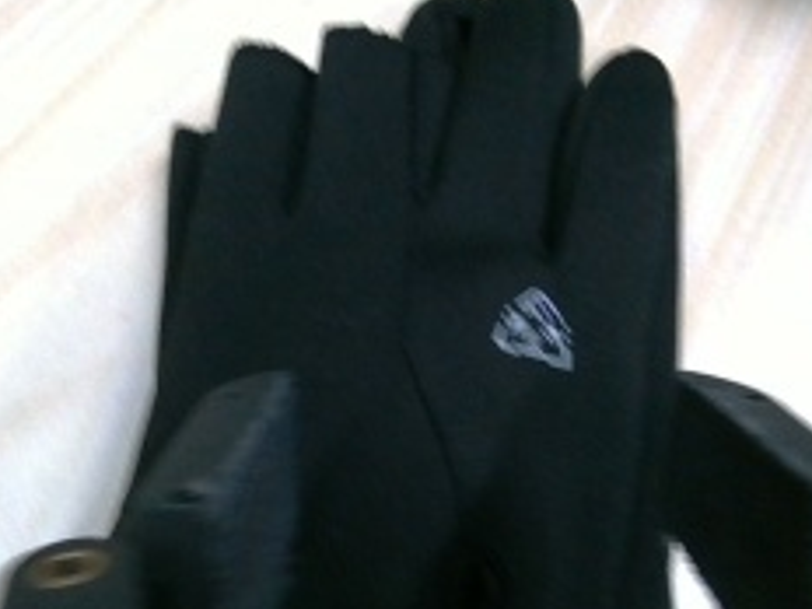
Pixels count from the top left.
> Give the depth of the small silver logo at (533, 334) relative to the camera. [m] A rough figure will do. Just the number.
0.14
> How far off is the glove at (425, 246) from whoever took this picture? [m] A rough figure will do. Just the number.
0.15
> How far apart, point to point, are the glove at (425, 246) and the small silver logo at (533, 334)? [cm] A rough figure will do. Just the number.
3
